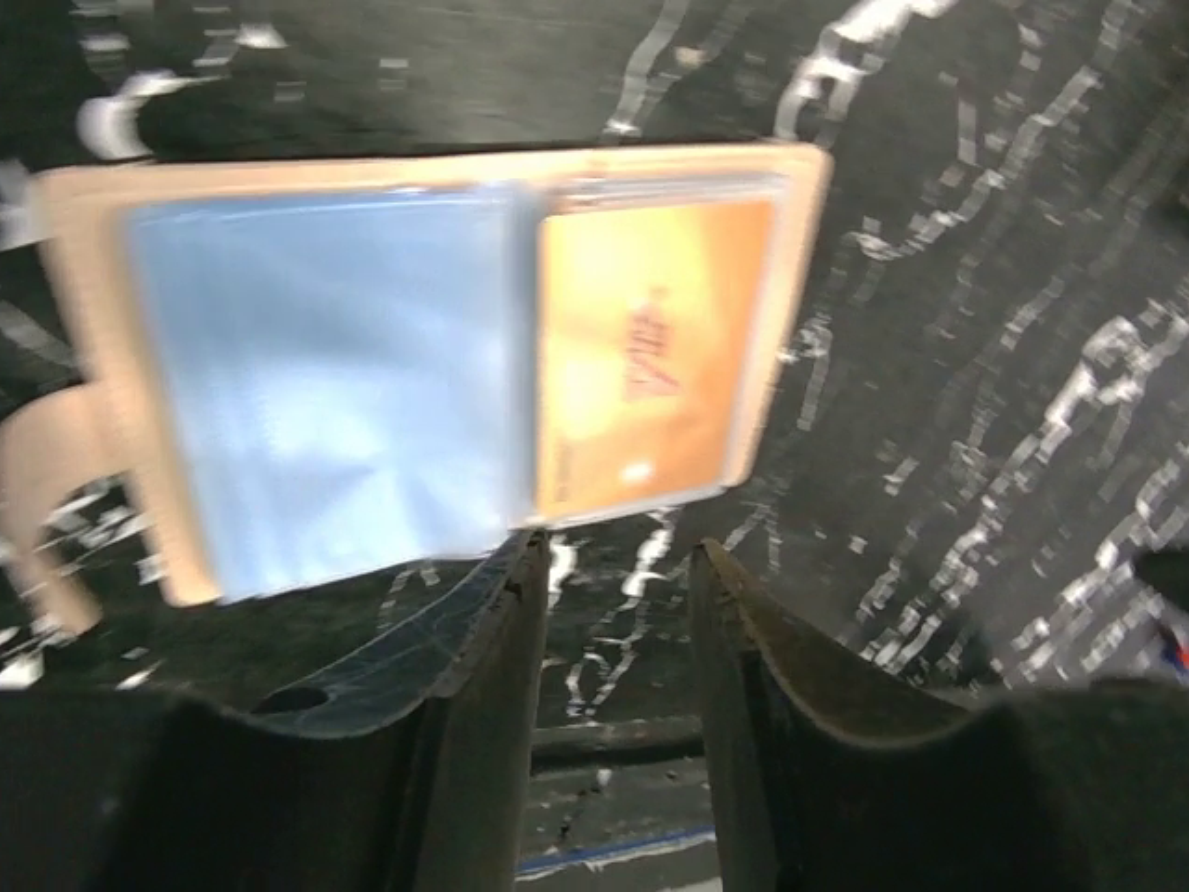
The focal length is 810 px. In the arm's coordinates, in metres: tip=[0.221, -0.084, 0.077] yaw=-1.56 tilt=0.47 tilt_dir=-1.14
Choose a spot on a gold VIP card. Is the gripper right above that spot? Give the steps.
Gold VIP card: at (654, 268)
Going straight down, the gripper lands at: (517, 392)
Error right in the picture ≈ 0.034 m
Error up in the picture ≈ 0.026 m
Picture right, in the arm's axes = (cos(yaw), sin(yaw)) = (cos(-1.56), sin(-1.56)) = (0.011, -1.000)
Picture up, in the arm's axes = (-sin(yaw), cos(yaw)) = (1.000, 0.011)
Move = error right × picture right + error up × picture up = 0.034 × (0.011, -1.000) + 0.026 × (1.000, 0.011) = (0.026, -0.034) m
Goal = tip + move = (0.221, -0.084) + (0.026, -0.034) = (0.247, -0.118) m
Length of the move = √(0.026² + (-0.034)²) = 0.043 m
Lined up (within 0.02 m)? 0.043 ≥ 0.02, so no
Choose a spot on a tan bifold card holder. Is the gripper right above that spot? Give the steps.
Tan bifold card holder: at (424, 354)
Going straight down, the gripper lands at: (517, 392)
Error right in the picture ≈ -0.020 m
Error up in the picture ≈ 0.014 m
Picture right, in the arm's axes = (cos(yaw), sin(yaw)) = (cos(-1.56), sin(-1.56)) = (0.011, -1.000)
Picture up, in the arm's axes = (-sin(yaw), cos(yaw)) = (1.000, 0.011)
Move = error right × picture right + error up × picture up = -0.020 × (0.011, -1.000) + 0.014 × (1.000, 0.011) = (0.014, 0.020) m
Goal = tip + move = (0.221, -0.084) + (0.014, 0.020) = (0.235, -0.064) m
Length of the move = √(0.014² + 0.020²) = 0.024 m
Lined up (within 0.02 m)? 0.024 ≥ 0.02, so no
